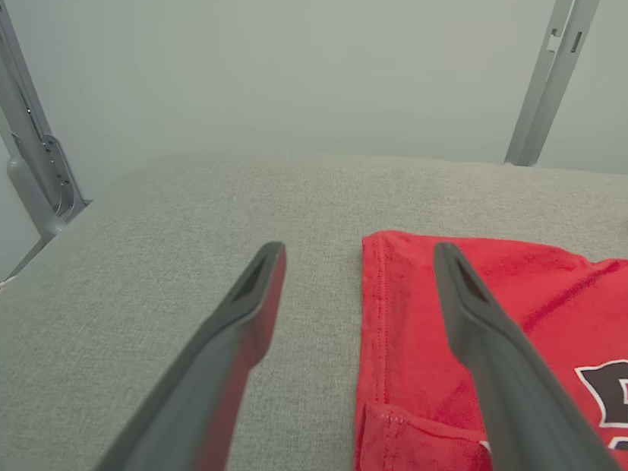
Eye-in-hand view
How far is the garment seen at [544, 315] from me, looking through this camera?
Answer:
Close to 242 mm.
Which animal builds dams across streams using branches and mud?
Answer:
A beaver
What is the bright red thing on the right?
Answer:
It is a piece of cloth, possibly a garment, with a black and white design.
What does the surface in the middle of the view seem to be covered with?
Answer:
It seems to be covered with a grey woven fabric.
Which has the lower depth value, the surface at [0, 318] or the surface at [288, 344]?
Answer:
The surface at [288, 344] is in front.
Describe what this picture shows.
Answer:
A gripper's two dark fingers reach over a grey textured surface where a piece of red cloth with a black and white design lies, with a pale wall and metal posts behind.
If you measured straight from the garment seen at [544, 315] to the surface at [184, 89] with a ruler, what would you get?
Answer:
Looks like 726 mm.
